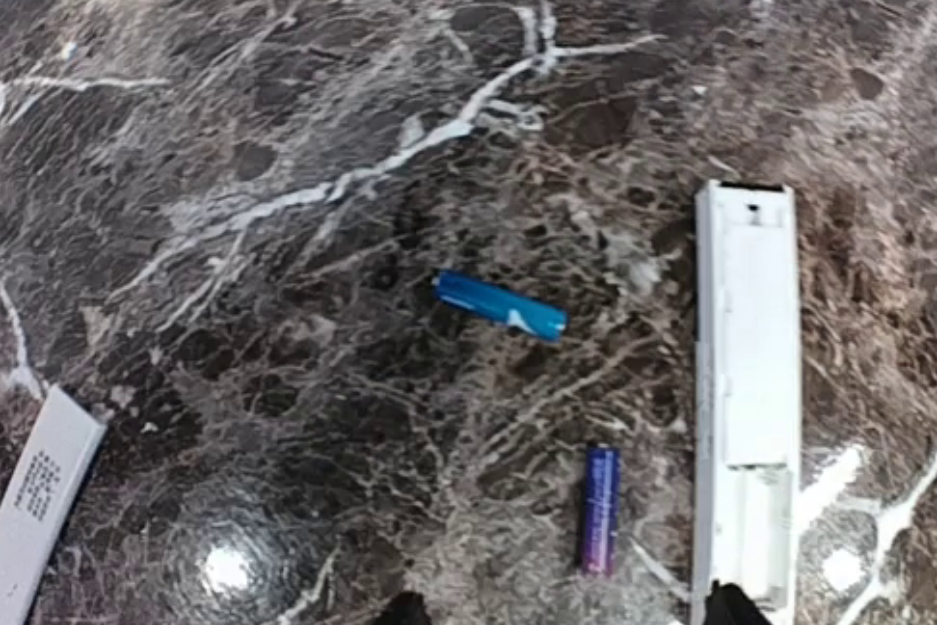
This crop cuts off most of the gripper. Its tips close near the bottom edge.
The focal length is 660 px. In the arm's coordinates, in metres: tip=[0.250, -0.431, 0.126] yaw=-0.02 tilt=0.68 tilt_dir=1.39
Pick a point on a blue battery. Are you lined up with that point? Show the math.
Blue battery: pixel (598, 546)
Going straight down, the gripper lands at: (522, 525)
Offset right in the picture ≈ 0.023 m
Offset up in the picture ≈ -0.007 m
Picture right, in the arm's axes = (cos(yaw), sin(yaw)) = (cos(-0.02), sin(-0.02)) = (1.000, -0.020)
Picture up, in the arm's axes = (-sin(yaw), cos(yaw)) = (0.020, 1.000)
Move = offset right × picture right + offset up × picture up = 0.023 × (1.000, -0.020) + (-0.007) × (0.020, 1.000) = (0.023, -0.007) m
Goal = tip + move = (0.250, -0.431) + (0.023, -0.007) = (0.273, -0.438) m
Length of the move = √(0.023² + (-0.007)²) = 0.024 m
Lined up (within 0.02 m)? 0.024 ≥ 0.02, so no
